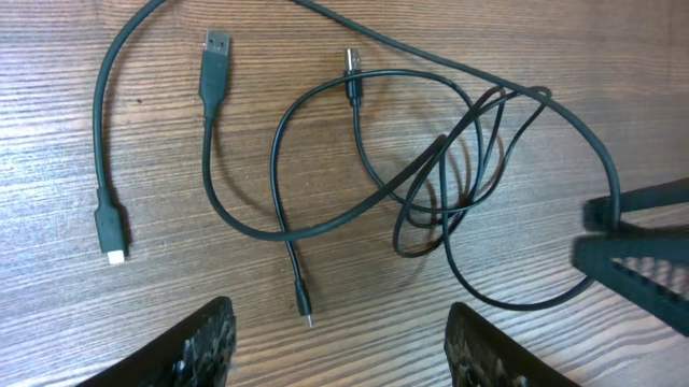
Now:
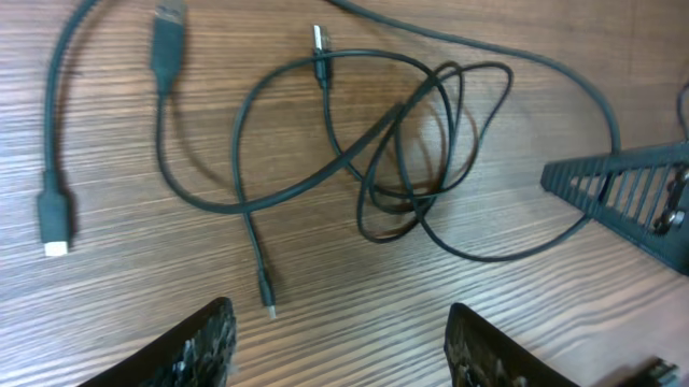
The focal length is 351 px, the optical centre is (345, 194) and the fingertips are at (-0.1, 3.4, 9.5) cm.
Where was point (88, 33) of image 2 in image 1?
[146, 66]
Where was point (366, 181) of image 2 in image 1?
[405, 207]
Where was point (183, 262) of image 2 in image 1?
[226, 272]
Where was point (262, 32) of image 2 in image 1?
[299, 58]
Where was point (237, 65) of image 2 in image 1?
[276, 88]
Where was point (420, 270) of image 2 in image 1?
[451, 282]
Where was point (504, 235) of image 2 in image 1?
[538, 248]
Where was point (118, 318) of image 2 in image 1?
[168, 323]
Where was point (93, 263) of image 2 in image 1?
[146, 271]
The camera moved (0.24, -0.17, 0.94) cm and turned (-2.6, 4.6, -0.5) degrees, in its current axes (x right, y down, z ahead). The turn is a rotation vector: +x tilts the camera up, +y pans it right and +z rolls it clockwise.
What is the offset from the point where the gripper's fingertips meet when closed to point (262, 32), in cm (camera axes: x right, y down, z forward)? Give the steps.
In image 1: (299, 58)
Lens distortion: small
With the camera's turn undone = (299, 58) rotated by (2.6, -4.6, 0.5) degrees = (270, 37)
Parallax in x = 270 - 262 = 8 px, too small to triangulate
Depth ≈ 20.0 cm
Right of the camera = (x - centre x) · depth / focal length = (262 - 345) · 20.0 / 351 = -4.7 cm
Down from the camera = (y - centre y) · depth / focal length = (32 - 194) · 20.0 / 351 = -9.2 cm
Offset = (right, down, depth) - fingertips = (-4.7, -9.2, 20.0) - (-0.1, 3.4, 9.5) = (-4.6, -12.6, 10.5) cm
Between the fingers? no
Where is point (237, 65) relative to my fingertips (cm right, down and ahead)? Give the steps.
In image 1: (276, 88)
Lens distortion: small
With the camera's turn undone = (276, 88) rotated by (2.6, -4.6, 0.5) degrees = (246, 67)
Parallax in x = 246 - 237 = 9 px, too small to triangulate
Depth ≈ 19.6 cm
Right of the camera = (x - centre x) · depth / focal length = (237 - 345) · 19.6 / 351 = -6.0 cm
Down from the camera = (y - centre y) · depth / focal length = (65 - 194) · 19.6 / 351 = -7.2 cm
Offset = (right, down, depth) - fingertips = (-6.0, -7.2, 19.6) - (-0.1, 3.4, 9.5) = (-5.9, -10.6, 10.1) cm
Between the fingers? no
